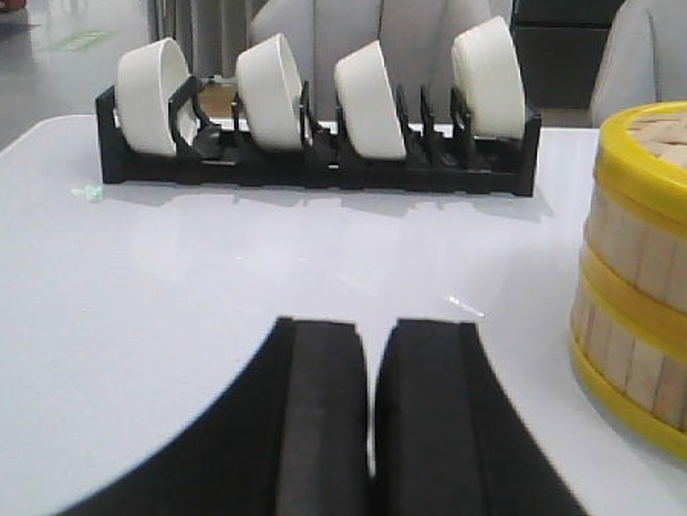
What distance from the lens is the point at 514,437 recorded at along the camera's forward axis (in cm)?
8.9

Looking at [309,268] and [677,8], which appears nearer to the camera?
[309,268]

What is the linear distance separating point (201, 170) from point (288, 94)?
108mm

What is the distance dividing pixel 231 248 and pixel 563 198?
1.046 feet

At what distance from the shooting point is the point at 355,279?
55.0 centimetres

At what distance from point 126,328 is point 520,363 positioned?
0.808 ft

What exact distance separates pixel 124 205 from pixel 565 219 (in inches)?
15.17

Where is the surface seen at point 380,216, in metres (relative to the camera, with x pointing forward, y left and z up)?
(0.653, -0.032, 0.036)

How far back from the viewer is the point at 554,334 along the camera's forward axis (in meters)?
0.49

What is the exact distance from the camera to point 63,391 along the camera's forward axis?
1.397 ft

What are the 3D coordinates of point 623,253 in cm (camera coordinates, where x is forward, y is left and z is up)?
(38.4, -14.5, 0.2)

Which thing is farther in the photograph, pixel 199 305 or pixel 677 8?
pixel 677 8

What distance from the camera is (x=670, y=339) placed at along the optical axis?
0.36m

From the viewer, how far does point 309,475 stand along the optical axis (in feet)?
0.27

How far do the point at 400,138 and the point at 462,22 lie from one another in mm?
809

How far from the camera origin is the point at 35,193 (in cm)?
67.7

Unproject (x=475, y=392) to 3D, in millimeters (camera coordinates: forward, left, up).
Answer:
(97, -17, -17)

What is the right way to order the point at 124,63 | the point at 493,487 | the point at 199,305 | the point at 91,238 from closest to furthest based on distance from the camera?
1. the point at 493,487
2. the point at 199,305
3. the point at 91,238
4. the point at 124,63

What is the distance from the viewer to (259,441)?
85mm

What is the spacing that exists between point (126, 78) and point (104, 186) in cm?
10.0

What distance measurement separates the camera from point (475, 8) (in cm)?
139.1

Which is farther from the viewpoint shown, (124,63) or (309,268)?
(124,63)

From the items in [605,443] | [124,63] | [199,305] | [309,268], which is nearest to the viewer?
[605,443]
